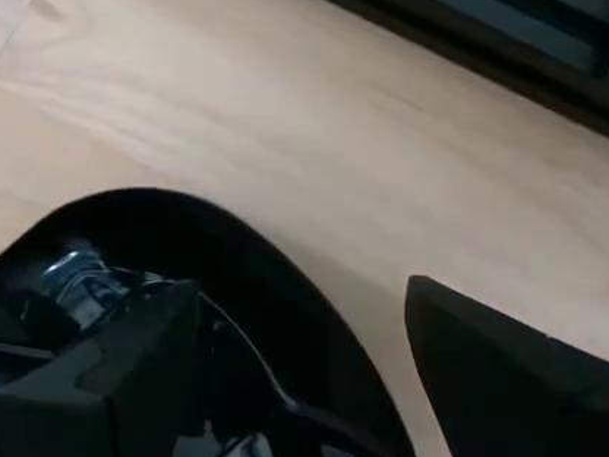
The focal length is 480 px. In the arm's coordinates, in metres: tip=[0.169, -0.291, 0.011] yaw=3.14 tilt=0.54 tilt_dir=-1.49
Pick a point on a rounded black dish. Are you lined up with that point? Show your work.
Rounded black dish: at (253, 274)
Where the gripper would land: (298, 297)
Gap right in the picture ≈ -0.011 m
Gap up in the picture ≈ 0.006 m
Picture right, in the arm's axes = (cos(yaw), sin(yaw)) = (cos(3.14), sin(3.14)) = (-1.000, 0.002)
Picture up, in the arm's axes = (-sin(yaw), cos(yaw)) = (-0.002, -1.000)
Move = gap right × picture right + gap up × picture up = -0.011 × (-1.000, 0.002) + 0.006 × (-0.002, -1.000) = (0.011, -0.006) m
Goal = tip + move = (0.169, -0.291) + (0.011, -0.006) = (0.180, -0.297) m
Length of the move = √(0.011² + (-0.006)²) = 0.013 m
Lined up (within 0.02 m)? 0.013 < 0.02, so yes
